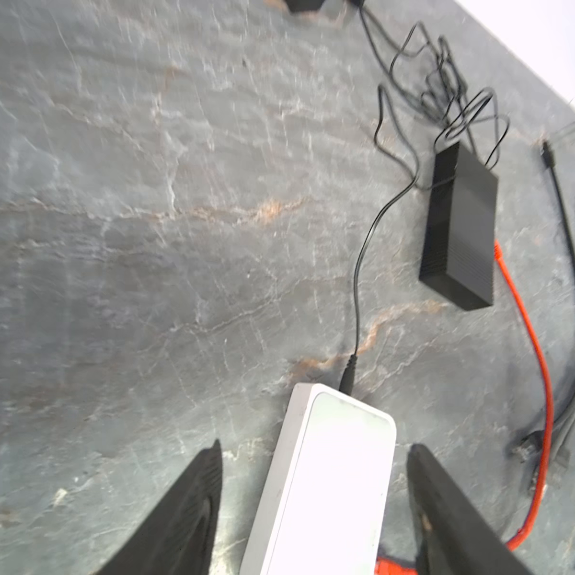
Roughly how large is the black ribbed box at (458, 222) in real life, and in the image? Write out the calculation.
Physical size ≈ 14.2 cm
Edge pixels: (455, 303), (461, 147)
Size in pixels = √((461 - 455)² + (303 - 147)²) = 156 px
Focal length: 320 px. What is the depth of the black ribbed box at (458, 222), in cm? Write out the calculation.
Distance from the camera = focal length · physical size / size in pixels = 320 · 14.2 / 156 = 29.1 cm
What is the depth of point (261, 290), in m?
0.205
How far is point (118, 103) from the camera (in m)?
0.183
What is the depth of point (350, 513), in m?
0.183
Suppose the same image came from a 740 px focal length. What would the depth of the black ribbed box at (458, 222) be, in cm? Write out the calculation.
Distance from the camera = focal length · physical size / size in pixels = 740 · 14.2 / 156 = 67.4 cm
